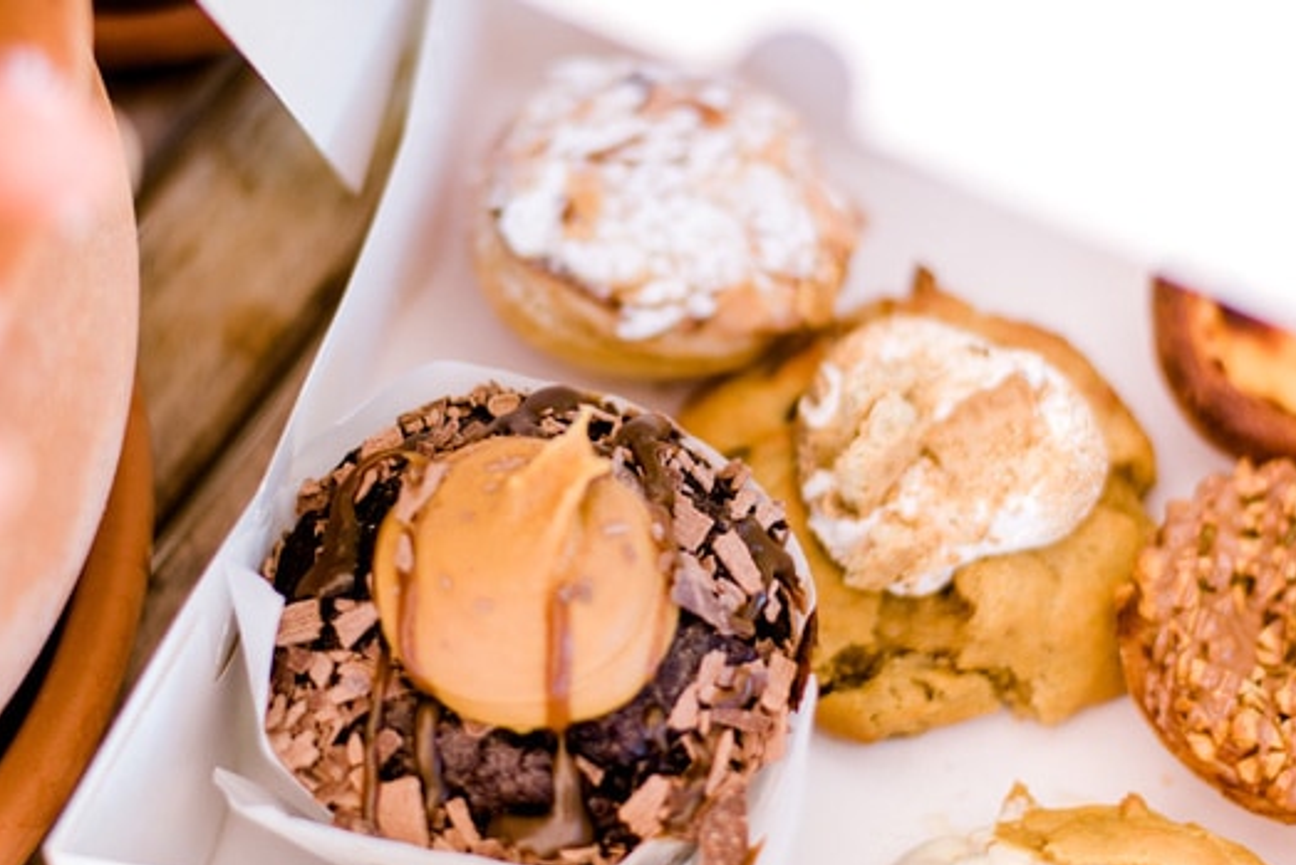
Query: I need to know if the chocolate muffin is closer than 80 cm to the camera. Yes or no?
Result: yes
Query: I need to know if the caramel swirl located at [526, 586] is closer than 85 cm to the camera. Yes or no?
Result: yes
Query: I need to know if the surface at [1059, 211] is closer than 100 cm to the camera. Yes or no?
Result: yes
Query: I need to know if the surface at [231, 273] is closer than 20 cm to the camera. Yes or no?
Result: no
Query: I need to know if the surface at [747, 531] is closer than 26 cm to the camera. Yes or no?
Result: no
Query: I need to know if the surface at [1066, 464] is closer than 57 cm to the camera. Yes or no?
Result: yes
Query: In three-dimensional space, how far apart are the chocolate muffin located at [551, 717] and the caramel swirl located at [526, 586]? No need to be exact. Tell me briefly.
Result: They're about 2 cm apart.
